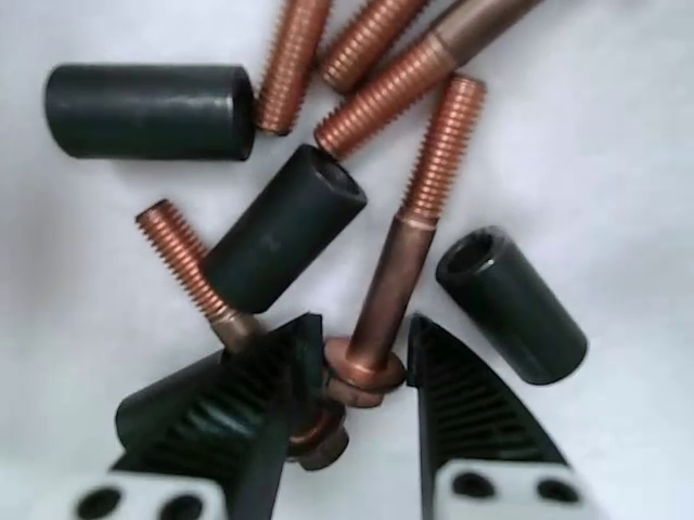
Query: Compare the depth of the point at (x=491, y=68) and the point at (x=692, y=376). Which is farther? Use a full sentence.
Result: Comparing the point at (x=491, y=68) with the point at (x=692, y=376), the object at greater depth is the point at (x=692, y=376).
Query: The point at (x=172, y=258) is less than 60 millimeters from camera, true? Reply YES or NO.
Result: NO
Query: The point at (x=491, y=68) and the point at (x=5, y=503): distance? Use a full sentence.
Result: Measured point to point, the point at (x=491, y=68) and the point at (x=5, y=503) are 184 millimeters apart.
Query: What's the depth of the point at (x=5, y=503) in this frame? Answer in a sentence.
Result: The camera's distance to the point at (x=5, y=503) comes out to 150 millimeters.
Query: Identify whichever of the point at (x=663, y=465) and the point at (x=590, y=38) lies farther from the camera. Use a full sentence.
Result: Looking at the point at (x=663, y=465) and the point at (x=590, y=38), the one further back is the point at (x=663, y=465).
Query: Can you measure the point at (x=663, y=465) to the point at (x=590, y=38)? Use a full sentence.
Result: The Euclidean distance from the point at (x=663, y=465) to the point at (x=590, y=38) measures 117 millimeters.
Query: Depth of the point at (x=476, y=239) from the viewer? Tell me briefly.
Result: The depth of the point at (x=476, y=239) is 110 millimeters.
